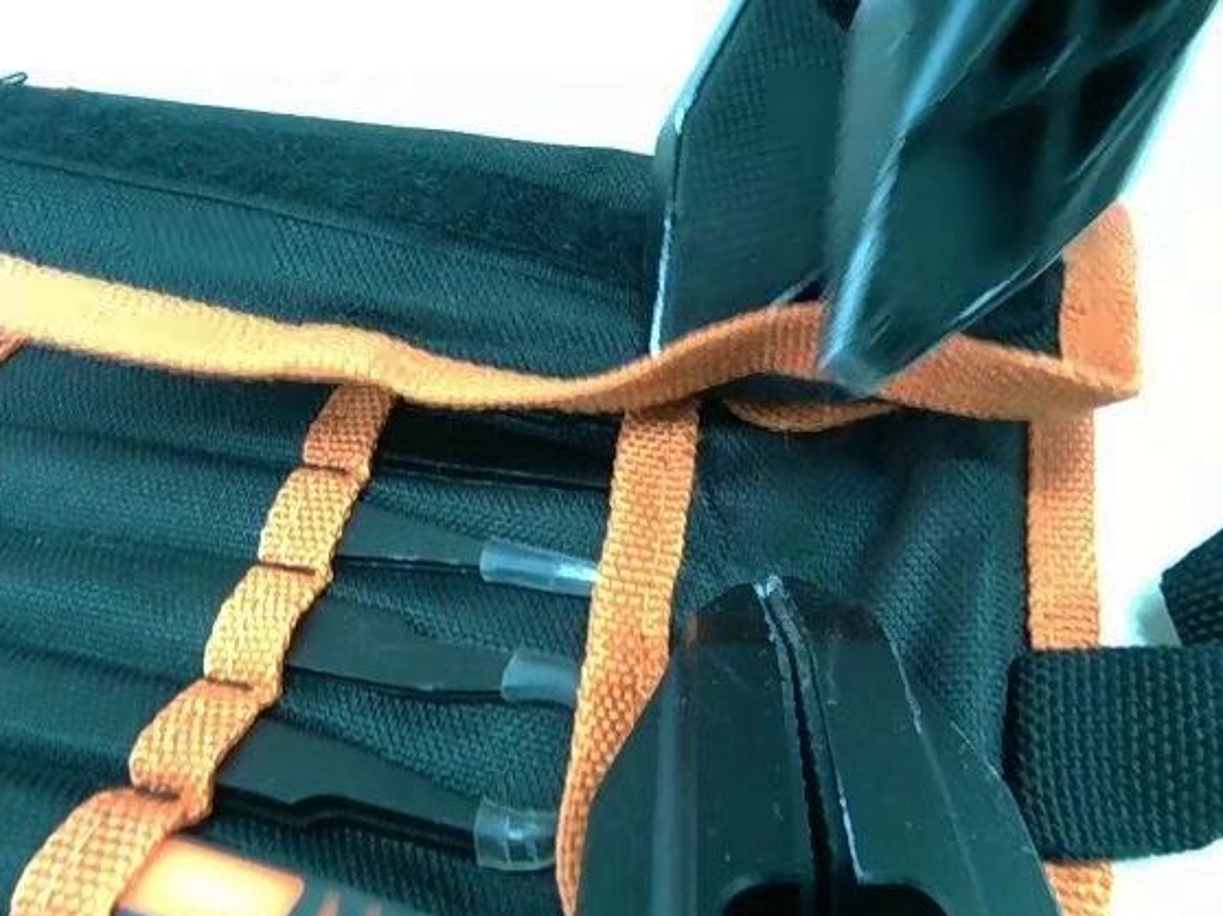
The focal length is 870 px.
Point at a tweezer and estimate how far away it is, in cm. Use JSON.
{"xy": [288, 776], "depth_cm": 9.4}
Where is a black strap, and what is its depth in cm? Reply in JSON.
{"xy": [1140, 746], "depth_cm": 8.8}
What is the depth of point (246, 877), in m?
0.088
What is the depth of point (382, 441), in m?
0.117
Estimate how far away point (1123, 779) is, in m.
0.087
